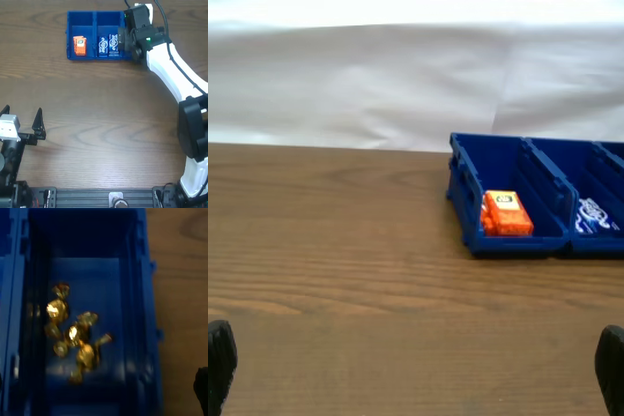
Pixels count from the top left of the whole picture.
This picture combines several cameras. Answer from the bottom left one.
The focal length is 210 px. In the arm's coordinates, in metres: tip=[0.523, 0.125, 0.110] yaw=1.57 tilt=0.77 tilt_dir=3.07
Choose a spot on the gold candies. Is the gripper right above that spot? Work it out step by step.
Gold candies: at (72, 339)
Spot straight below the gripper: (92, 364)
Gap right in the picture ≈ -0.021 m
Gap up in the picture ≈ 0.023 m
Picture right, in the arm's axes = (cos(yaw), sin(yaw)) = (cos(1.57), sin(1.57)) = (0.001, 1.000)
Picture up, in the arm's axes = (-sin(yaw), cos(yaw)) = (-1.000, 0.001)
Move = gap right · picture right + gap up · picture up = -0.021 · (0.001, 1.000) + 0.023 · (-1.000, 0.001) = (-0.023, -0.021) m
Goal = tip + move = (0.523, 0.125) + (-0.023, -0.021) = (0.500, 0.104) m
Length of the move = √((-0.023)² + (-0.021)²) = 0.031 m
Lined up (within 0.02 m)? 0.031 ≥ 0.02, so no
